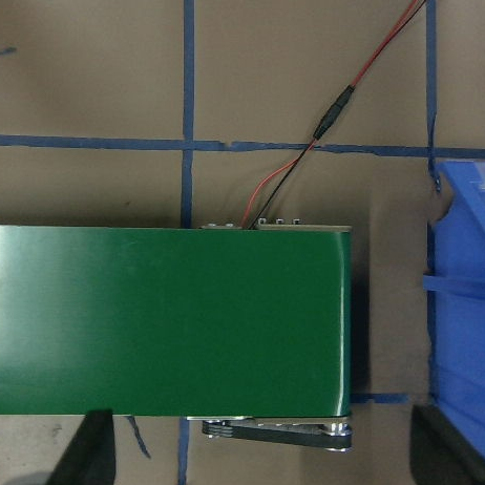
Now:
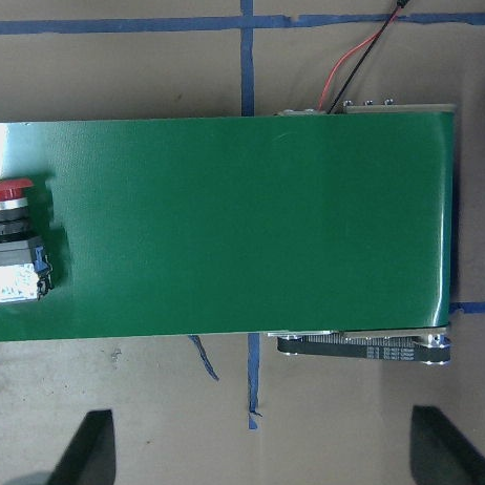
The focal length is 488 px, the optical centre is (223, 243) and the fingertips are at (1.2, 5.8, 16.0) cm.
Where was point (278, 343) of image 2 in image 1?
[203, 426]
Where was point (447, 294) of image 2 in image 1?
[348, 387]
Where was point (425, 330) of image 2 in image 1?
[328, 419]
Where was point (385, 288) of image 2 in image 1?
[293, 380]
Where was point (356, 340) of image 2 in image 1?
[268, 426]
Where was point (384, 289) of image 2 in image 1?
[292, 380]
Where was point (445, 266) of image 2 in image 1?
[346, 362]
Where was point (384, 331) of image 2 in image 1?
[291, 418]
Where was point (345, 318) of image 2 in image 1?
[256, 406]
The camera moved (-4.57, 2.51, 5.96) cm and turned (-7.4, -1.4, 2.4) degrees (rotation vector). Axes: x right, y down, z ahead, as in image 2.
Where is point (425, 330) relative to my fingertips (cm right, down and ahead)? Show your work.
Same point in image 1: (328, 419)
Lens distortion: small
Without the rotation = (328, 419) rotated by (7.4, 1.4, -2.4) degrees = (342, 347)
Parallax in x = 342 - 425 = -83 px
Pixels from centre = 342 - 223 = 119 px
Depth = (focal length · move right - pixels from centre · move ahead) / parallax = (488 · (-4.57) - 119 · 5.96) / (-83) = (-2230.16 - 709.24) / (-83) = -2939.4 / (-83) = 35.4 cm
Right of the camera = (x - centre x) · depth / focal length = (425 - 223) · 35.4 / 488 = 14.7 cm
Down from the camera = (y - centre y) · depth / focal length = (330 - 243) · 35.4 / 488 = 6.3 cm
Offset = (right, down, depth) - fingertips = (14.7, 6.3, 35.4) - (1.2, 5.8, 16.0) = (13.5, 0.5, 19.4) cm
Between the fingers? no
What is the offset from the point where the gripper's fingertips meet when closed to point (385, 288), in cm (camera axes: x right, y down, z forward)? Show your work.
Same point in image 1: (293, 380)
Lens distortion: small
Without the rotation = (293, 380) rotated by (7.4, 1.4, -2.4) degrees = (307, 311)
Parallax in x = 307 - 385 = -78 px
Pixels from centre = 307 - 223 = 84 px
Depth = (focal length · move right - pixels from centre · move ahead) / parallax = (488 · (-4.57) - 84 · 5.96) / (-78) = (-2230.16 - 500.64) / (-78) = -2730.8 / (-78) = 35.0 cm
Right of the camera = (x - centre x) · depth / focal length = (385 - 223) · 35.0 / 488 = 11.6 cm
Down from the camera = (y - centre y) · depth / focal length = (288 - 243) · 35.0 / 488 = 3.2 cm
Offset = (right, down, depth) - fingertips = (11.6, 3.2, 35.0) - (1.2, 5.8, 16.0) = (10.4, -2.6, 19.0) cm
Between the fingers? no
